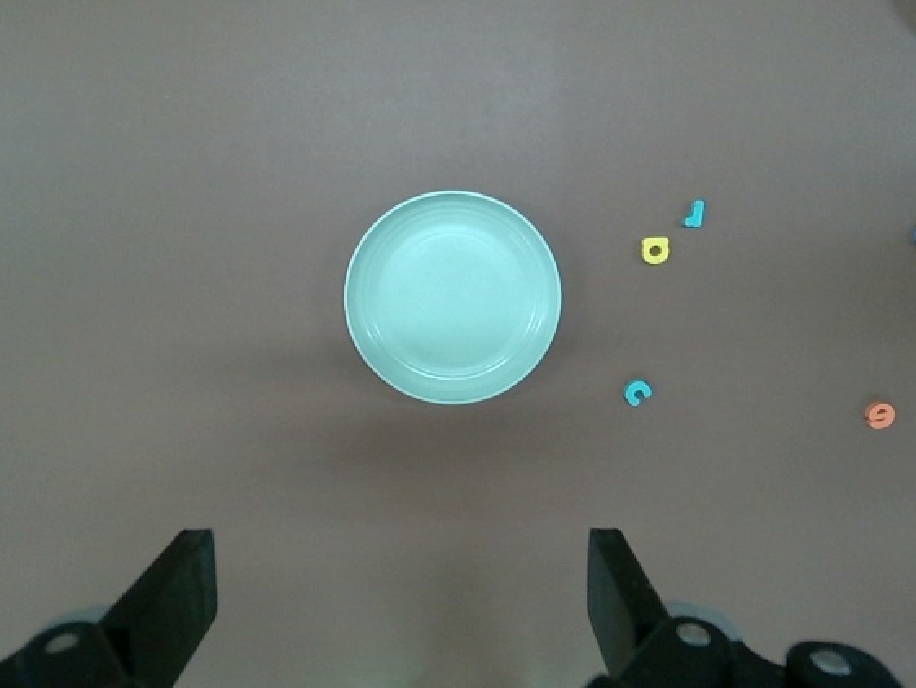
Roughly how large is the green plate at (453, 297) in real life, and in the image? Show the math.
Actual size: about 19.8 cm
Edges: (344, 297), (561, 297)
Size in pixels = 561 - 344 = 217 px
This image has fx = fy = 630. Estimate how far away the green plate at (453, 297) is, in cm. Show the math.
Distance = focal length * actual size / size in pixels = 630 * 19.8 / 217 = 57.5 cm
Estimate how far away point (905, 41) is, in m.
0.566
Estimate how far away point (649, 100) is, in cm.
57.2
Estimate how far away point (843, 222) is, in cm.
59.2
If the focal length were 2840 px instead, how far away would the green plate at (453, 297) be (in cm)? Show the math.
Distance = focal length * actual size / size in pixels = 2840 * 19.8 / 217 = 259.1 cm
